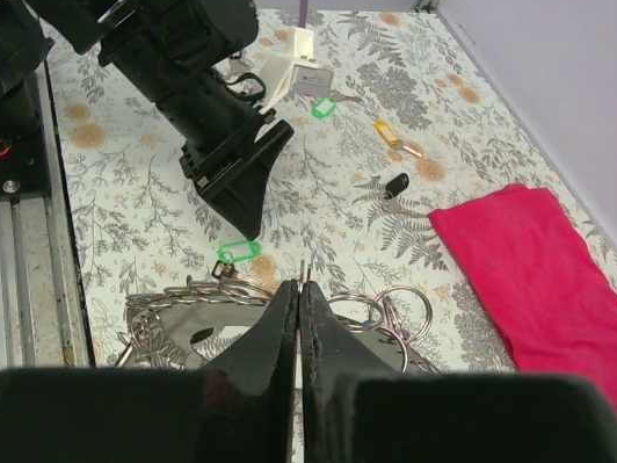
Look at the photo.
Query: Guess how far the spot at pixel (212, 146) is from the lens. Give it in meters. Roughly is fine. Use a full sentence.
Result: Looking through the camera, the spot at pixel (212, 146) is about 0.39 meters away.
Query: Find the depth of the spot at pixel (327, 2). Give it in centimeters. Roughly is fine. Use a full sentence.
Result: From the lens, the spot at pixel (327, 2) is about 88 centimeters away.
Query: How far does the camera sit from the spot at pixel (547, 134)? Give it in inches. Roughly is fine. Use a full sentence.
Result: The z-distance from the camera to the spot at pixel (547, 134) is 30 inches.
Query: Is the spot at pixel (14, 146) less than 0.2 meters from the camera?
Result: no
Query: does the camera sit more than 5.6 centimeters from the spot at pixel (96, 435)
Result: no
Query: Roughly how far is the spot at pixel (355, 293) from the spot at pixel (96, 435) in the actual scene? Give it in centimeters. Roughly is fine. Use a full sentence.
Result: distance from the spot at pixel (355, 293) to the spot at pixel (96, 435) is roughly 49 centimeters
